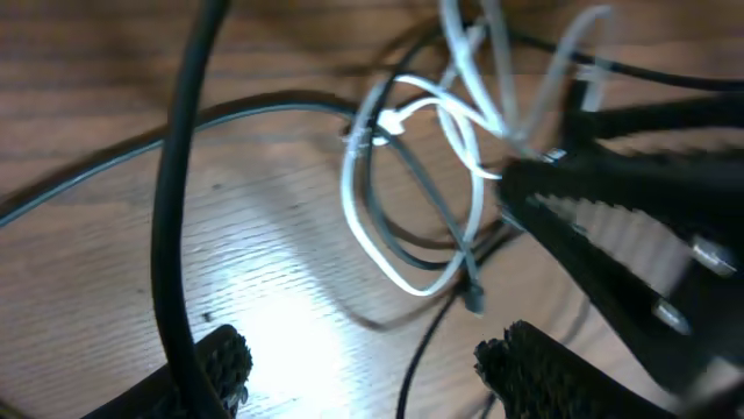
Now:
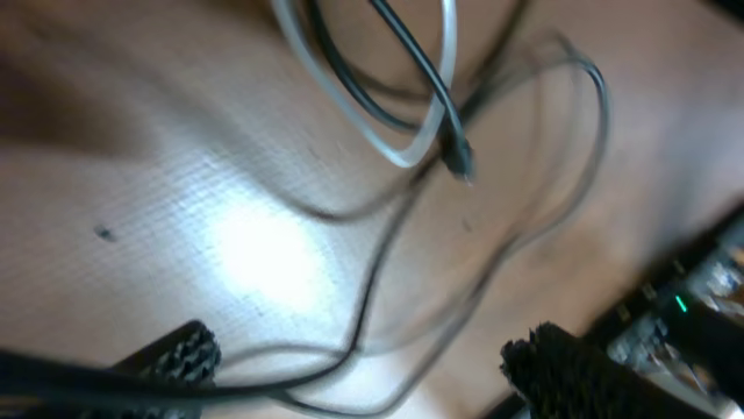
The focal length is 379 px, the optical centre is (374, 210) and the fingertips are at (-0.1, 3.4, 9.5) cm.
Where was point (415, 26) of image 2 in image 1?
[451, 198]
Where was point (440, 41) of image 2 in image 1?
[467, 209]
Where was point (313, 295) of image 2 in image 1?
[346, 391]
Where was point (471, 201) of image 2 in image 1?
[480, 330]
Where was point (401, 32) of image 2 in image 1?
[437, 205]
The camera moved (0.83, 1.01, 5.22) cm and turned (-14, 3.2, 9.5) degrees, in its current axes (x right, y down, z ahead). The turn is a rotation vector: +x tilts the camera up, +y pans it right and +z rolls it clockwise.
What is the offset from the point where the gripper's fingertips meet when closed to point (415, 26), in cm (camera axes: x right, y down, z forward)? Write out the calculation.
Same point in image 1: (451, 198)
Lens distortion: small
Corrected for the turn = (451, 198) rotated by (14, -3.2, -9.5) degrees = (421, 92)
Disparity in y = 92 − 26 = 66 px
Pixels from centre = 92 − 210 = -118 px
Depth = (focal length × move down − pixels from centre × move ahead) ÷ disparity = (379 × 1.01 − (-118) × 5.22) ÷ 66 = (382.79 − (-615.96)) ÷ 66 = 998.75 ÷ 66 = 15.1 cm
Right of the camera = (x − centre x) × depth ÷ focal length = (415 − 374) × 15.1 ÷ 379 = 1.6 cm
Down from the camera = (y − centre y) × depth ÷ focal length = (26 − 210) × 15.1 ÷ 379 = -7.3 cm
From the fingertips = (right, down, depth) − fingertips = (1.6, -7.3, 15.1) − (-0.1, 3.4, 9.5) = (1.7, -10.7, 5.6) cm
Between the fingers? no
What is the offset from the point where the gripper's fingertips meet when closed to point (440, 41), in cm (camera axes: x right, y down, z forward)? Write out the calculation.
Same point in image 1: (467, 209)
Lens distortion: small
Corrected for the turn = (467, 209) rotated by (14, -3.2, -9.5) degrees = (438, 101)
Disparity in y = 101 − 41 = 60 px
Pixels from centre = 101 − 210 = -109 px
Depth = (focal length × move down − pixels from centre × move ahead) ÷ disparity = (379 × 1.01 − (-109) × 5.22) ÷ 60 = (382.79 − (-568.98)) ÷ 60 = 951.77 ÷ 60 = 15.9 cm
Right of the camera = (x − centre x) × depth ÷ focal length = (440 − 374) × 15.9 ÷ 379 = 2.8 cm
Down from the camera = (y − centre y) × depth ÷ focal length = (41 − 210) × 15.9 ÷ 379 = -7.1 cm
From the fingertips = (right, down, depth) − fingertips = (2.8, -7.1, 15.9) − (-0.1, 3.4, 9.5) = (2.9, -10.5, 6.4) cm
Between the fingers? no
